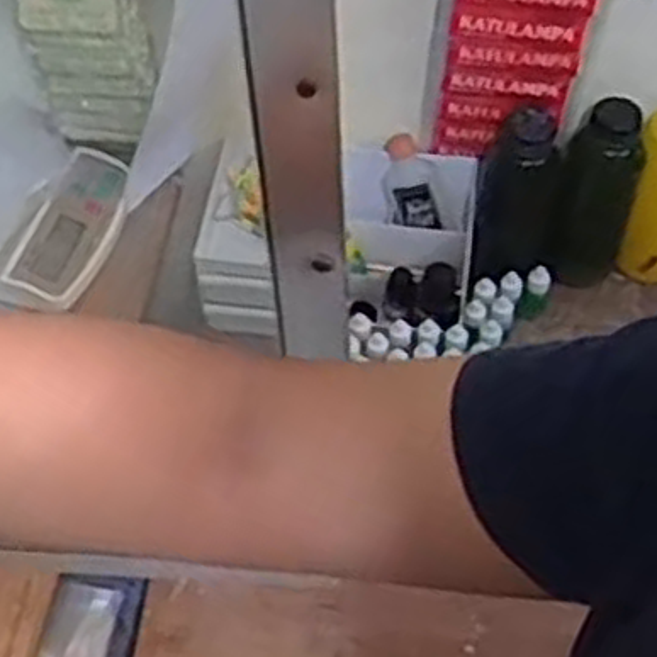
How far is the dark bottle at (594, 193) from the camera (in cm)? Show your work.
Opposite edges: (617, 97), (573, 288)
Real size ≈ 16.1 cm
Apparent size = √((617 - 573)² + (288 - 97)²) = 196 px
Focal length ≈ 1130 px
Distance = focal length · real size / apparent size = 1130 · 16.1 / 196 = 92.8 cm
